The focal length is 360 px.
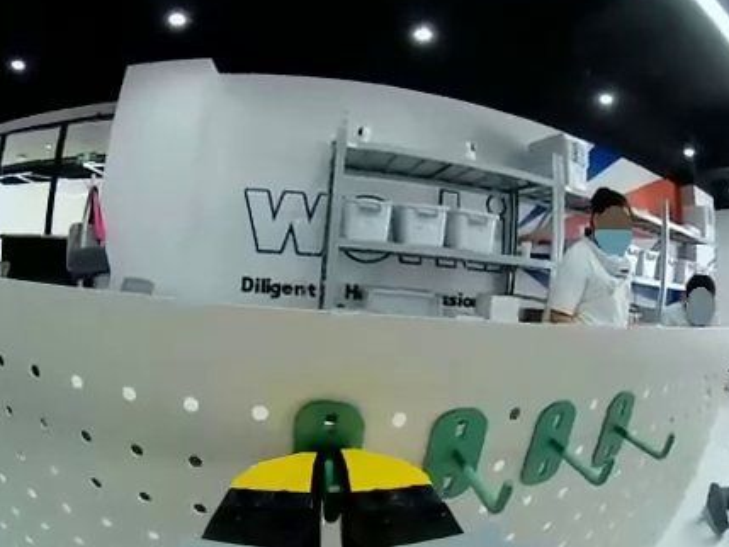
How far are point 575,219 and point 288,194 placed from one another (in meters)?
2.446

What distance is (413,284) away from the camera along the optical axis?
2.629 m

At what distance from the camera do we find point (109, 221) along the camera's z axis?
6.651 ft

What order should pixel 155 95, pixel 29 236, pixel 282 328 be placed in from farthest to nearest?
pixel 29 236
pixel 155 95
pixel 282 328

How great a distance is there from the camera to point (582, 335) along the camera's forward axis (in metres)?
0.139

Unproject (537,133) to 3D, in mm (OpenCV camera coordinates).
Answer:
(1626, -1280, 2863)

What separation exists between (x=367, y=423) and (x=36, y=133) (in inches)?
172.72

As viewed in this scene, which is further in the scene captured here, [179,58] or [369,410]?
[179,58]

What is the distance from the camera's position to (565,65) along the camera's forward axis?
2.214m

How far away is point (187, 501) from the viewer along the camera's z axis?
0.373ft

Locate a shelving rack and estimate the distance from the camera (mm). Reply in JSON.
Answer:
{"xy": [423, 233], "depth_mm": 2064}

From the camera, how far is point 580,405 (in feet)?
0.464

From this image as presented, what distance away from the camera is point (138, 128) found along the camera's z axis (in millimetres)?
2044

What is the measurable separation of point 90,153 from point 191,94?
1.441 meters

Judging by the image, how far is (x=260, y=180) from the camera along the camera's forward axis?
240.6 centimetres

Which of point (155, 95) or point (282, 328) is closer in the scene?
point (282, 328)

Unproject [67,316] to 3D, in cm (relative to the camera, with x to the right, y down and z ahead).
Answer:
(-11.4, 1.6, 10.3)

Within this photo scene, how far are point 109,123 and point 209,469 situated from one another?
373.7 cm

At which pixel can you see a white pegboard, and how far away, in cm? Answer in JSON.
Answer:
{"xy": [75, 437], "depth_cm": 10.4}
